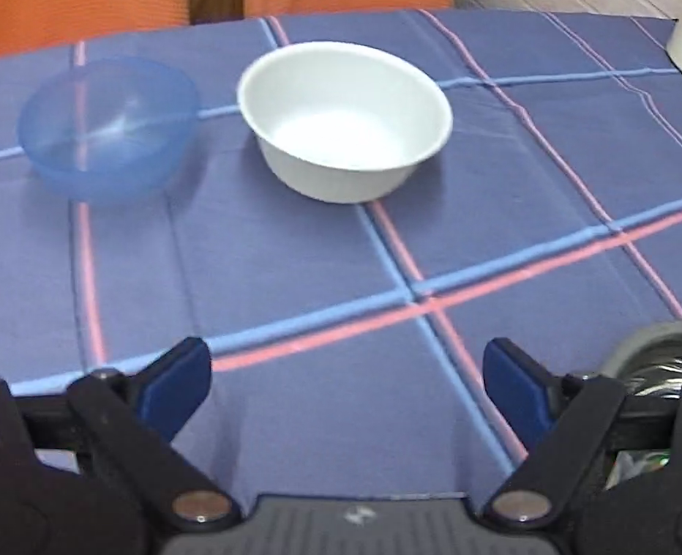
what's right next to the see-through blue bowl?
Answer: a white bowl
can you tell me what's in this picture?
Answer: an open black gripper is over a table with a blue striped cloth, with a translucent blue bowl and a white bowl near the far side and part of a round container at the right edge.
Find the depth of the spot at column 657, row 361. Use meters.
Answer: 0.209
From this vantage point, how far off is the white bowl at column 346, row 118? Use meters.
Answer: 0.321
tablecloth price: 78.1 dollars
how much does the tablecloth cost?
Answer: the tablecloth costs 78.1 dollars.
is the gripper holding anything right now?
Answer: no, nothing
